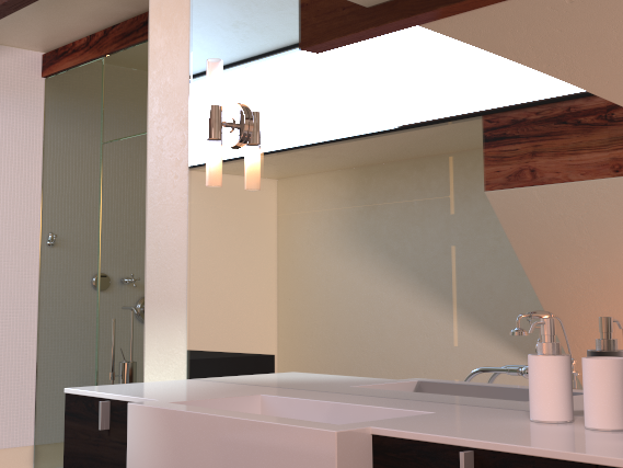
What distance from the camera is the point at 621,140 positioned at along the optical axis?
1.69 metres

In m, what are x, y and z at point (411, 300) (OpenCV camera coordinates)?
(0.21, 0.14, 2.03)

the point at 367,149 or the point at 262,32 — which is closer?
the point at 367,149

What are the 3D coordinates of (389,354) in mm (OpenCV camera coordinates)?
(165, 256, 2074)

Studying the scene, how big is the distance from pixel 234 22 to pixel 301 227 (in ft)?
2.06

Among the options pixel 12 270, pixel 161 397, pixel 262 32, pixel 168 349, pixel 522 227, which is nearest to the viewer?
pixel 522 227

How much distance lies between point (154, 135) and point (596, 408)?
1670 mm

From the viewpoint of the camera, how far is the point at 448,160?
197 centimetres

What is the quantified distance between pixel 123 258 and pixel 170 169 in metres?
2.23

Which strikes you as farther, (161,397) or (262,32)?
(262,32)

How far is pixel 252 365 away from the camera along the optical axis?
7.92 feet

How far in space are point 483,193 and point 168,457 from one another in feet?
2.62

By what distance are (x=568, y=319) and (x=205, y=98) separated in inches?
49.9

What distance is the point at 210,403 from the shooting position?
2077 mm

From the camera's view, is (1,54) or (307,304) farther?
(1,54)

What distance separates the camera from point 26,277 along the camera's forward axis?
5510mm

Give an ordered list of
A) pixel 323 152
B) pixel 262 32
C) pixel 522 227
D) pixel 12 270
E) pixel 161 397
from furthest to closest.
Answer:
pixel 12 270 → pixel 262 32 → pixel 323 152 → pixel 161 397 → pixel 522 227

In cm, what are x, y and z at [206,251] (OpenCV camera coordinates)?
(-28, 5, 258)

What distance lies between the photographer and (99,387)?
93.4 inches

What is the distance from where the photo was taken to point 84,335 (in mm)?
5133

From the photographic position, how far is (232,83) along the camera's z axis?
2.54m

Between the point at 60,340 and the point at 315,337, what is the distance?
134 inches

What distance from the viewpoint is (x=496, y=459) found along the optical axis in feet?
4.65
